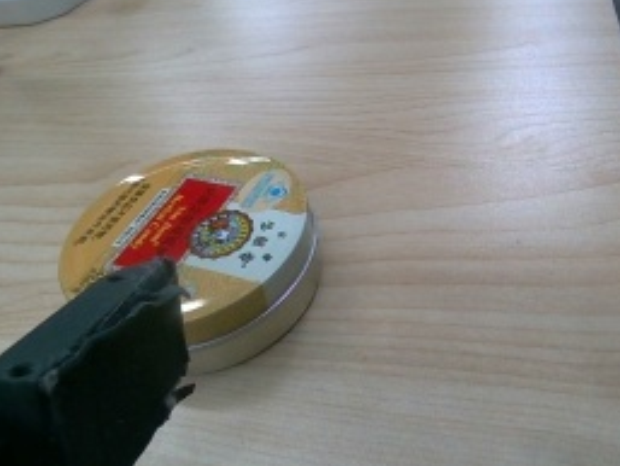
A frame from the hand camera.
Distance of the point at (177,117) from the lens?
243 mm
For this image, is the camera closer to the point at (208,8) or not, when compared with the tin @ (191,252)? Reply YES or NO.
NO
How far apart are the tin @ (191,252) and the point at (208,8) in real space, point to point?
236 mm
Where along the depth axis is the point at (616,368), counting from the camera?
118 mm
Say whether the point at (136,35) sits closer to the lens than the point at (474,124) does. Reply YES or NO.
NO
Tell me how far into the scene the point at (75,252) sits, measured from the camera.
153 mm
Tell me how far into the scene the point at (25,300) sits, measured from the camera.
178 mm
